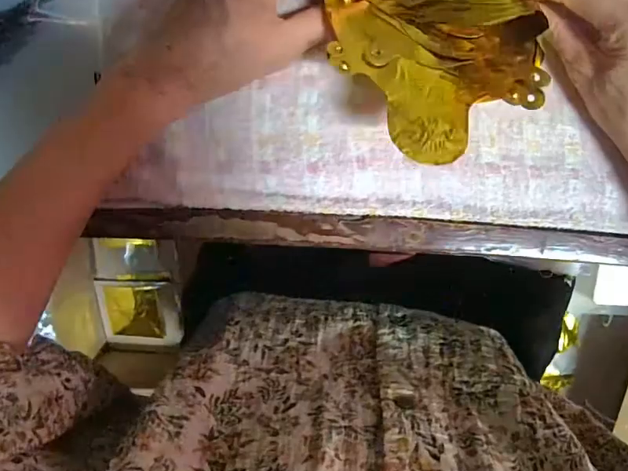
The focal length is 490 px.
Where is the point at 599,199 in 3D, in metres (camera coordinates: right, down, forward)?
(0.194, -0.029, 0.290)

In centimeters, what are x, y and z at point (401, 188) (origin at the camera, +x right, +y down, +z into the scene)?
(5.4, -3.0, 29.9)

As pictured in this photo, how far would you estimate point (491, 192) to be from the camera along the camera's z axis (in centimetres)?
29.6

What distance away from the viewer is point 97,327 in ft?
3.245

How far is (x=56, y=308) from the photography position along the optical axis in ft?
2.748

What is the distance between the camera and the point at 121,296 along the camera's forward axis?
101.4cm

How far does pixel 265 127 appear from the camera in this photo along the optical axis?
302 mm

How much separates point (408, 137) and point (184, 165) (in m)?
0.150

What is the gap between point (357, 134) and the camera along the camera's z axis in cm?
29.9

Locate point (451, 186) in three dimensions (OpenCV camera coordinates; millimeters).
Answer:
(86, -32, 297)

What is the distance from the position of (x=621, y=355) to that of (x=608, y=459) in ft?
2.559

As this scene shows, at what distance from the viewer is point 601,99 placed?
24.6 centimetres

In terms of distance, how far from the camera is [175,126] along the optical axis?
307mm

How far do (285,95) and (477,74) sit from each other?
0.394 feet

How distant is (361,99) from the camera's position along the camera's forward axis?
29.6 centimetres

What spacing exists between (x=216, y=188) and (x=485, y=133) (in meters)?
0.174
